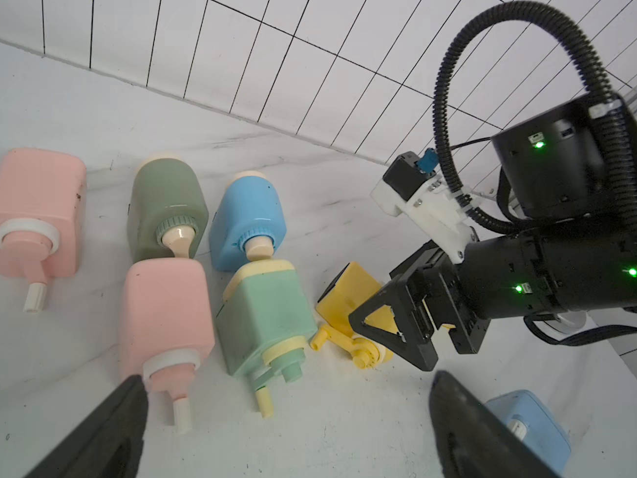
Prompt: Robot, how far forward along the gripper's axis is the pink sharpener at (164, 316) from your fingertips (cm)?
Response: 9.4 centimeters

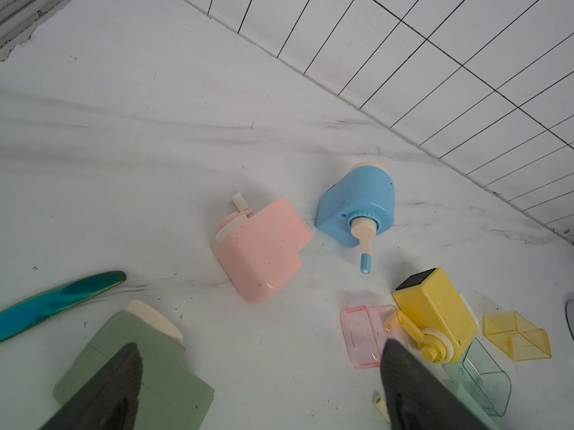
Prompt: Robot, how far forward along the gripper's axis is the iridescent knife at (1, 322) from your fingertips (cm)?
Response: 7.4 centimeters

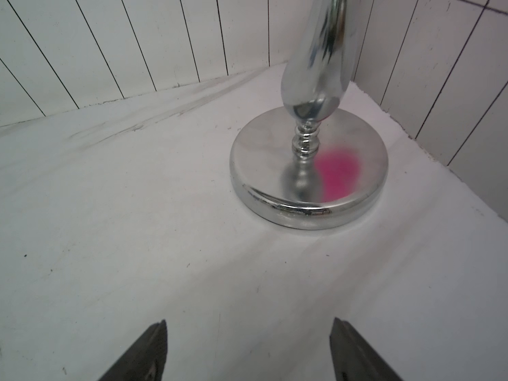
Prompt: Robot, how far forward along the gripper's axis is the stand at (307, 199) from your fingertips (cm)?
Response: 10.8 centimeters

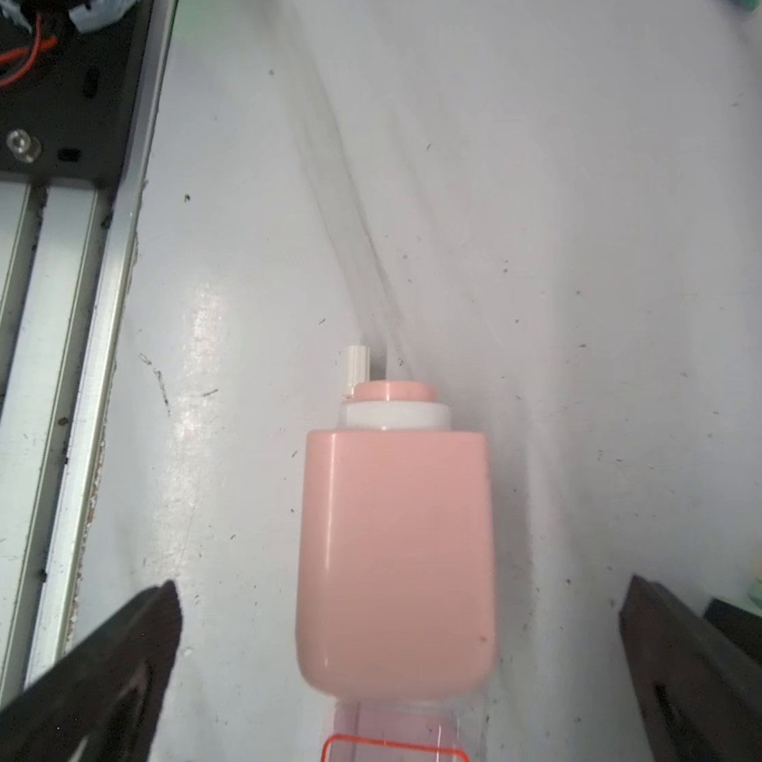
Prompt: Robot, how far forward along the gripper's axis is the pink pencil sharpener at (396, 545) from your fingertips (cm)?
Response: 2.5 centimeters

